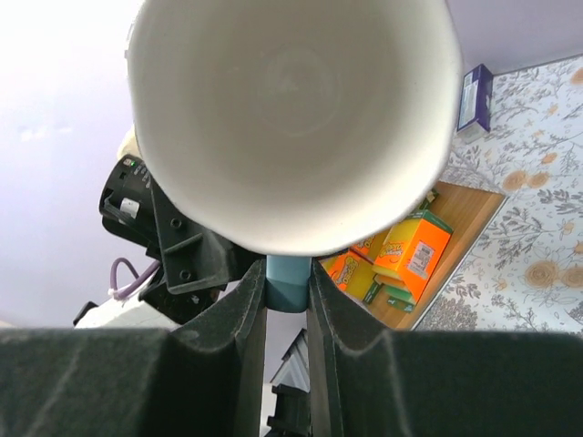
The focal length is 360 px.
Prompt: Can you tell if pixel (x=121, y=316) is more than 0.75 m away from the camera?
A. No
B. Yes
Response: A

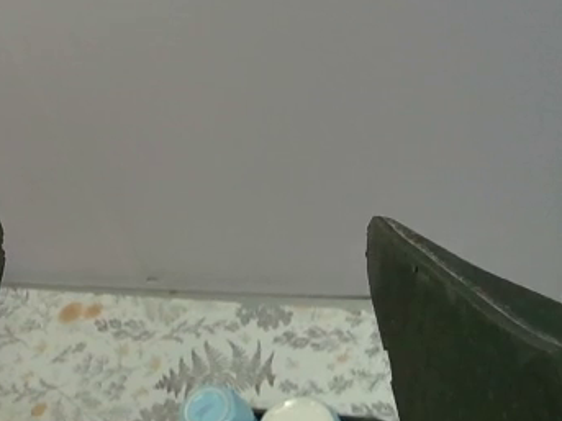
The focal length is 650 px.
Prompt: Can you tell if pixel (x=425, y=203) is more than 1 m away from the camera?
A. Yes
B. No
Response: B

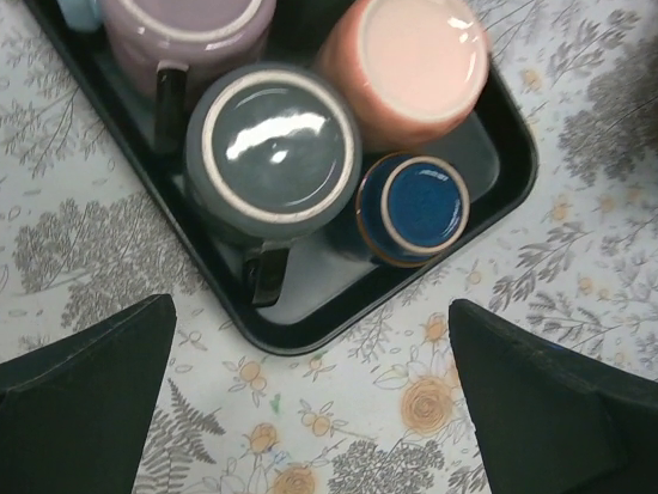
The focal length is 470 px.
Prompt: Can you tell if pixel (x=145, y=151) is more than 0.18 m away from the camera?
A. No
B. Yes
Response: B

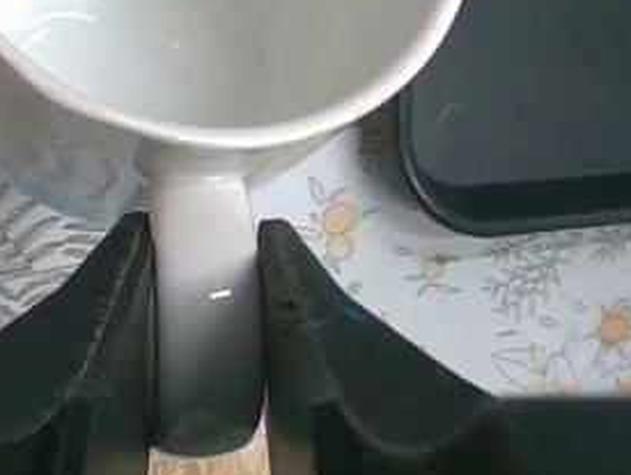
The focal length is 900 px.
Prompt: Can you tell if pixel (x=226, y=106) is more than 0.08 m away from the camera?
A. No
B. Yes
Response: B

